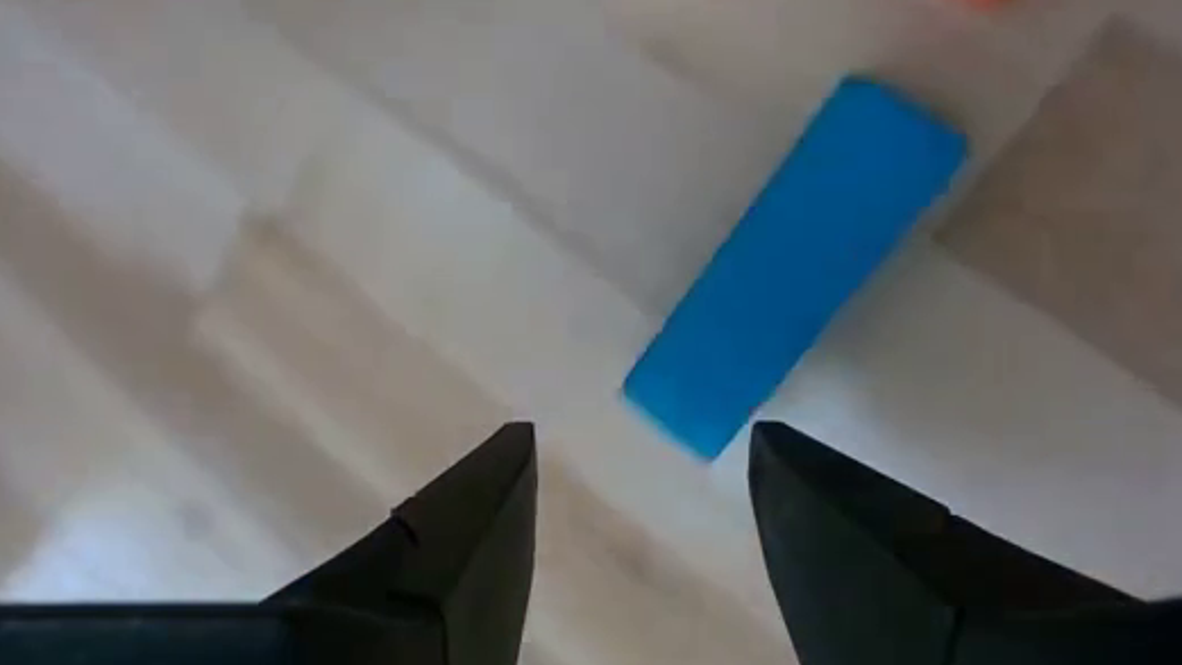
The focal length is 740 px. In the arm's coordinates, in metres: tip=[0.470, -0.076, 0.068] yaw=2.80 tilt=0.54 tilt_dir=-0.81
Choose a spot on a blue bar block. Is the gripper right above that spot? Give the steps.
Blue bar block: at (876, 155)
Spot straight below the gripper: (723, 407)
Error right in the image ≈ 0.026 m
Error up in the image ≈ 0.046 m
Image right, in the arm's axes = (cos(yaw), sin(yaw)) = (cos(2.80), sin(2.80)) = (-0.942, 0.335)
Image up, in the arm's axes = (-sin(yaw), cos(yaw)) = (-0.335, -0.942)
Move = error right · image right + error up · image up = 0.026 · (-0.942, 0.335) + 0.046 · (-0.335, -0.942) = (-0.040, -0.035) m
New position = tip + move = (0.470, -0.076) + (-0.040, -0.035) = (0.430, -0.111) m
Distance to move = √((-0.040)² + (-0.035)²) = 0.053 m
Lined up (within 0.02 m)? 0.053 ≥ 0.02, so no
